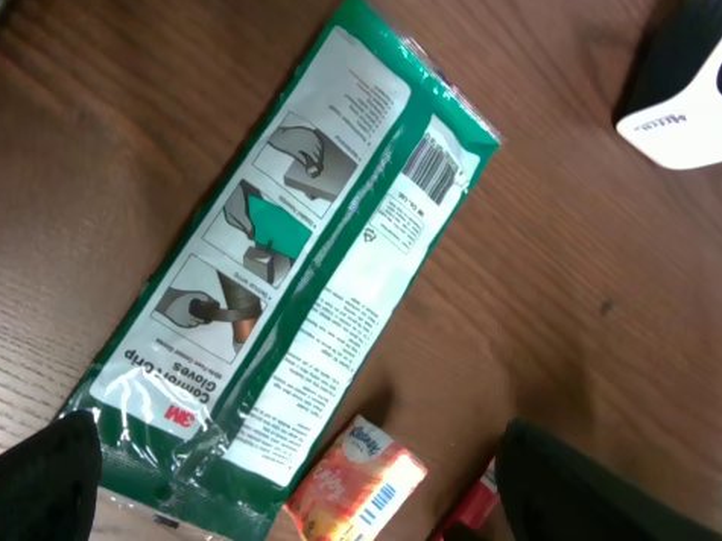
How much reach is still needed along the approach axis to get level with the packet at pixel <222, 373>? (Unit: centimeters) A rough figure will do. Say it as you would aloud.
Answer: fourteen centimetres
Tell me whether the white barcode label at pixel <430, 169> sits left of the fingers.
Answer: no
How far should the hand move laterally to line up with the packet at pixel <222, 373>? (Unit: centimeters) A rough figure will do. Say it as you would aloud.
Answer: left: four centimetres
Say the depth of the white barcode label at pixel <430, 169>. (Unit: centimeters) A rough figure will do. Say it as you would aloud.
Answer: thirty-one centimetres
